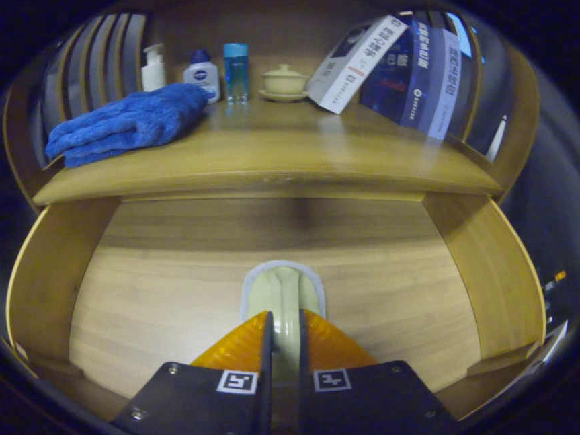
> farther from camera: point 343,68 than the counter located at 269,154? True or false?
True
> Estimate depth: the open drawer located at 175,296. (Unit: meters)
0.184 meters or so.
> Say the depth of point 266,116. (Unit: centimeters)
Roughly 24.9 centimeters from the viewpoint.
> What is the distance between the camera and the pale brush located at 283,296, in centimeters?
Approximately 14.9 centimeters.
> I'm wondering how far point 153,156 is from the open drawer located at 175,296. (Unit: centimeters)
15.3 centimeters
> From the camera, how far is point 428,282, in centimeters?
I'd estimate 21.3 centimeters.
